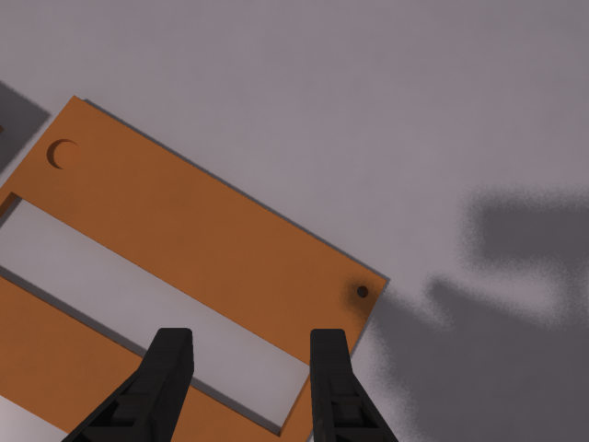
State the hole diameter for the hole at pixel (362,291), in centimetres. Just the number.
0.6
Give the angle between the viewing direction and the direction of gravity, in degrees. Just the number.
16
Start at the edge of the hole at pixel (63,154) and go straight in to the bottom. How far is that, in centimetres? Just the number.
0.4
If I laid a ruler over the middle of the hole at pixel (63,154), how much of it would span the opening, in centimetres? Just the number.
1.7
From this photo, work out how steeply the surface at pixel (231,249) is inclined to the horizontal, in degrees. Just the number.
0
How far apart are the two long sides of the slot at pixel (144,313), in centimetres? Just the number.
3.7
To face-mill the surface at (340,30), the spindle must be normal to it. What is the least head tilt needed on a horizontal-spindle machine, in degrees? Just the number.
90
